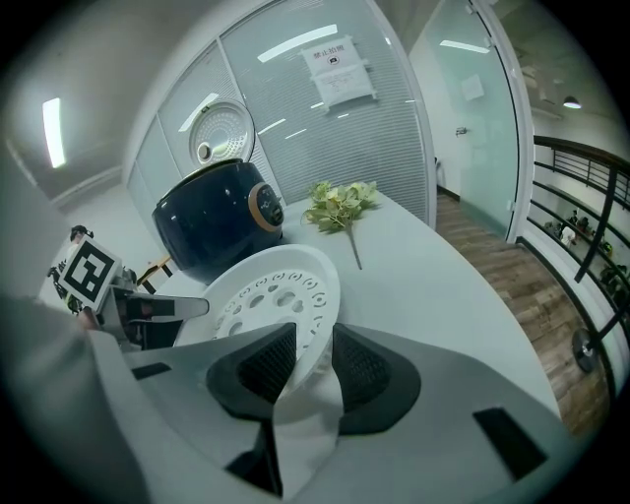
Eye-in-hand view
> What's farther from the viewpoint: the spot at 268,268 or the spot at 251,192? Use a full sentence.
Of the spot at 268,268 and the spot at 251,192, the one sitting further away is the spot at 251,192.
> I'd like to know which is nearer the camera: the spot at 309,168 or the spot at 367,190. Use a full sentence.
Of the spot at 309,168 and the spot at 367,190, the camera is closer to the spot at 367,190.
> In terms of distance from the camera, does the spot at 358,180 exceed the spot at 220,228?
Yes
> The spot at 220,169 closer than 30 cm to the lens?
Yes
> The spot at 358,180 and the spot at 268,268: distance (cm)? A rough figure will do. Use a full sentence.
The distance separating the spot at 358,180 and the spot at 268,268 is roughly 97 cm.
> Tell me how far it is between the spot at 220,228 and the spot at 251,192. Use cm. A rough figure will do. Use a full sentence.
The actual distance between the spot at 220,228 and the spot at 251,192 is close to 9 cm.
